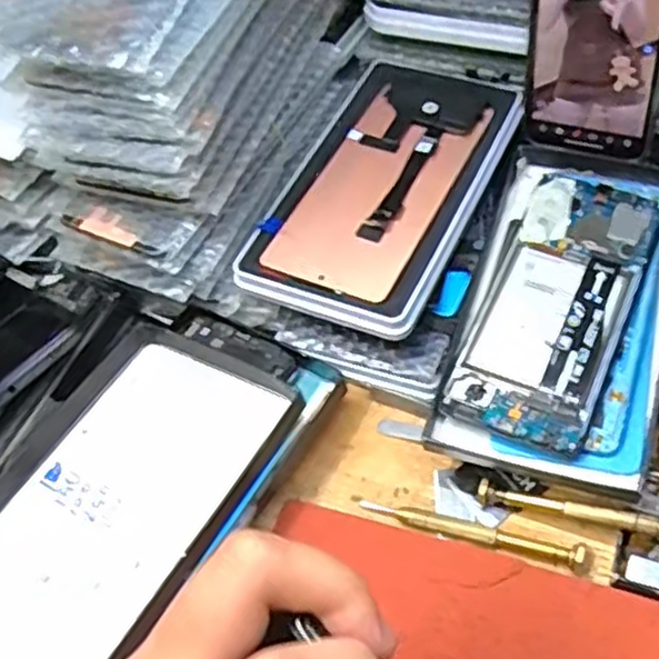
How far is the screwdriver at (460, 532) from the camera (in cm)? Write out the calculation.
Edges: (357, 501), (591, 560)
Real size parallel to the image plane ~ 11.6 cm
Size in the image = sqrt((591 - 357)**2 + (560 - 501)**2) = 241 px
Focal length ~ 780 px
Distance = focal length * real size / size in the image = 780 * 11.6 / 241 = 37.5 cm
